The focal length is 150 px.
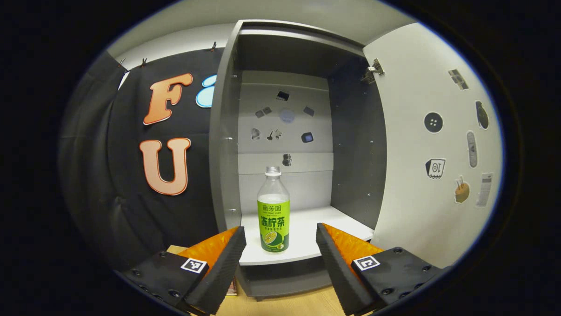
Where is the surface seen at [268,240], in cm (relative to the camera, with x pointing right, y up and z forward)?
(-2.4, -18.9, 25.6)

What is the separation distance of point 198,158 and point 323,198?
1.911 ft

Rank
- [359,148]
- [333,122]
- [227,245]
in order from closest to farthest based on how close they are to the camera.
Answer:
[227,245] < [359,148] < [333,122]

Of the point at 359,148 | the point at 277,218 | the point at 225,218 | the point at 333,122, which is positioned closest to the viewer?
the point at 225,218

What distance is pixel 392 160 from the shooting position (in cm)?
27.3

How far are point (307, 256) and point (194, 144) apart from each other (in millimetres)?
653

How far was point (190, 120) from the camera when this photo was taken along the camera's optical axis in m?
0.60

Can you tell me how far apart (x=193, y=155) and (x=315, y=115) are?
571 mm

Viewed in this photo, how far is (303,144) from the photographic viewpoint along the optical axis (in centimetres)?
55.2

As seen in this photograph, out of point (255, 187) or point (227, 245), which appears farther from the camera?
point (255, 187)

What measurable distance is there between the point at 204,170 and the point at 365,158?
0.64 metres

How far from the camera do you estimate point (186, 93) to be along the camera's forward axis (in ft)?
1.97

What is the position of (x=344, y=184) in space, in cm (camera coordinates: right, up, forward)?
(22.8, -10.7, 48.4)

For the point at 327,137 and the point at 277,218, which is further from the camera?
the point at 327,137

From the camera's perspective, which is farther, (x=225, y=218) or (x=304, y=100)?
(x=304, y=100)

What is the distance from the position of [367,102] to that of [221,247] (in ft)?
1.60

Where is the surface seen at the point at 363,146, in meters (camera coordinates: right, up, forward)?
(0.249, 0.040, 0.396)

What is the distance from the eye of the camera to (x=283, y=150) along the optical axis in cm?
53.4

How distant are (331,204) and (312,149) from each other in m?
0.27

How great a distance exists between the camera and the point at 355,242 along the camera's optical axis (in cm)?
9.4

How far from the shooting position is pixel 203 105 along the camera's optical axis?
24.38 inches

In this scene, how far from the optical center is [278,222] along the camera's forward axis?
0.25 m

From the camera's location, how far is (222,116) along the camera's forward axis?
21.6 centimetres
